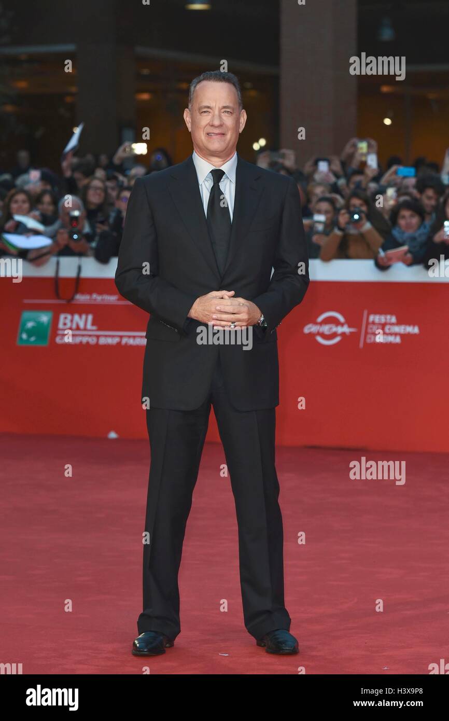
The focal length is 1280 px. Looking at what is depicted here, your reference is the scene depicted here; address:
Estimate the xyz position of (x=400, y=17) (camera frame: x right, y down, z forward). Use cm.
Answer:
(392, -765, 2862)

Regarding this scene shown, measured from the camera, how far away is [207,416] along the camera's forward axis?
491cm

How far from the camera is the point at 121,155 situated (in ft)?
50.0

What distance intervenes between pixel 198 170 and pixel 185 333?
63 centimetres

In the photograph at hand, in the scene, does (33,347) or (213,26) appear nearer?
(33,347)

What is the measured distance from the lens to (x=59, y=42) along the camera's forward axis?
27.5 meters

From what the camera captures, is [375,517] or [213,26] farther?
[213,26]

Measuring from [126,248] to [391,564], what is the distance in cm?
257

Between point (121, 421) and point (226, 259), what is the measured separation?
6.12 m

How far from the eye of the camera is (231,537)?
280 inches

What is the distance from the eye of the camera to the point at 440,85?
2886cm

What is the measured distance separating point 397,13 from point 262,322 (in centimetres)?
2534

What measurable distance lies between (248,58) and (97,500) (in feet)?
73.6

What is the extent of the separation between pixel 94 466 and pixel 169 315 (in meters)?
5.00

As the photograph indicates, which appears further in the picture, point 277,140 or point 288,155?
point 277,140

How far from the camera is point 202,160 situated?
4.85 meters

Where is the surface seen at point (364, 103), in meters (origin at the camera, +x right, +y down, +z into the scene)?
(3.11, -5.72, 28.56)

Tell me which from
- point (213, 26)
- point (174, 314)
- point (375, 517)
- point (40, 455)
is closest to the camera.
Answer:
point (174, 314)

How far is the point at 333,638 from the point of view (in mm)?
5156

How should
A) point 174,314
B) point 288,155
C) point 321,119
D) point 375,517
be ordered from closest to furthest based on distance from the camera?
point 174,314 < point 375,517 < point 288,155 < point 321,119

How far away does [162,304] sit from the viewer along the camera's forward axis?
15.3 ft

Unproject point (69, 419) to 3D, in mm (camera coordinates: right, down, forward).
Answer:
(-1315, 500, 10891)

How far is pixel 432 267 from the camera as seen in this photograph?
10.0 m
